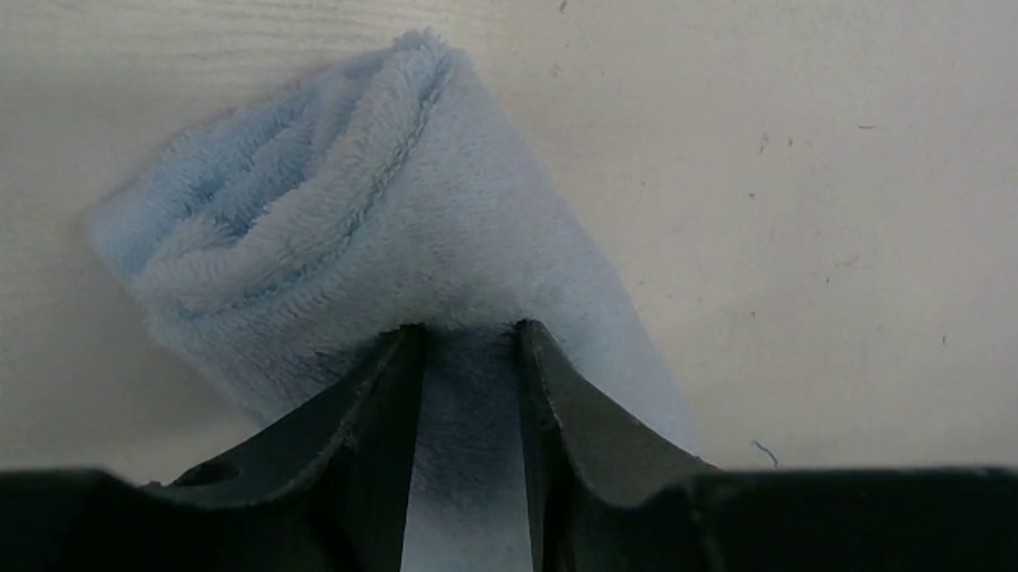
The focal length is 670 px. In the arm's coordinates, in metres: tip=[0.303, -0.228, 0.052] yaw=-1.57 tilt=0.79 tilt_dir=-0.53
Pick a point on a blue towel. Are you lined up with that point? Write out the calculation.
Blue towel: pixel (364, 204)
Going straight down, the gripper lands at: (464, 328)
Offset right in the picture ≈ -0.021 m
Offset up in the picture ≈ 0.029 m
Picture right, in the arm's axes = (cos(yaw), sin(yaw)) = (cos(-1.57), sin(-1.57)) = (0.001, -1.000)
Picture up, in the arm's axes = (-sin(yaw), cos(yaw)) = (1.000, 0.001)
Move = offset right × picture right + offset up × picture up = -0.021 × (0.001, -1.000) + 0.029 × (1.000, 0.001) = (0.029, 0.021) m
Target = tip + move = (0.303, -0.228) + (0.029, 0.021) = (0.332, -0.207) m
Distance to move = √(0.029² + 0.021²) = 0.036 m
Lined up (within 0.02 m)? 0.036 ≥ 0.02, so no
